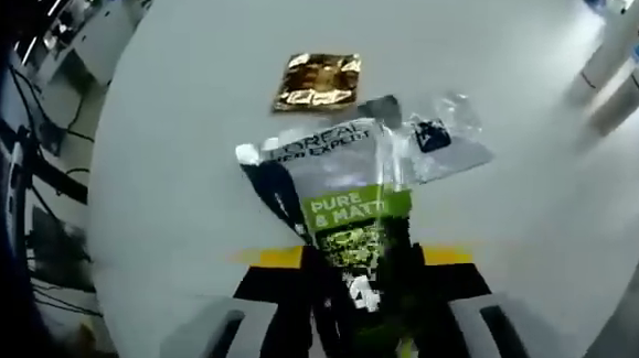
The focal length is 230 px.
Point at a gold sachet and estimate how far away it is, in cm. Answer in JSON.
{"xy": [317, 82], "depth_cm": 18.0}
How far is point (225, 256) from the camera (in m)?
0.121
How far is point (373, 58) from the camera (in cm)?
19.4
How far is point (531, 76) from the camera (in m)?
0.190
